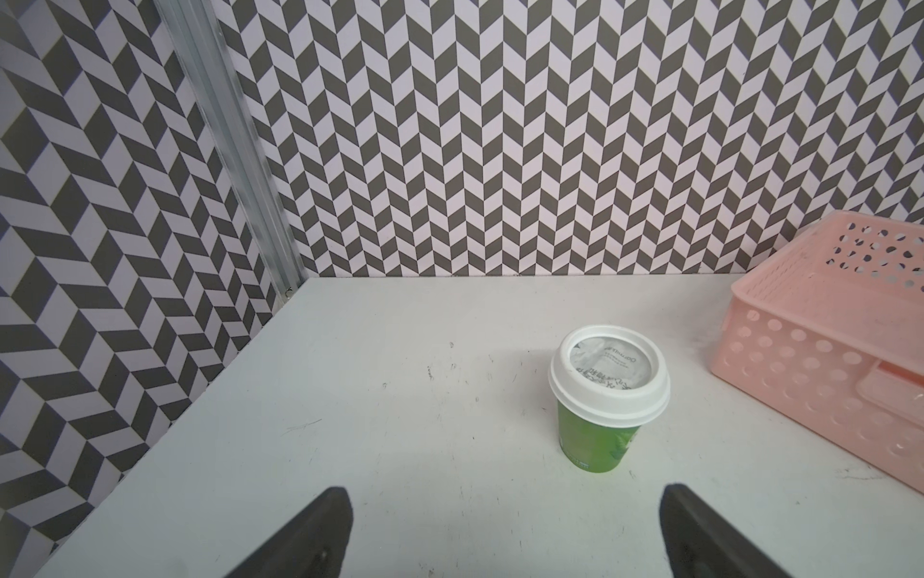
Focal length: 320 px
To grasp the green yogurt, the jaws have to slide right.
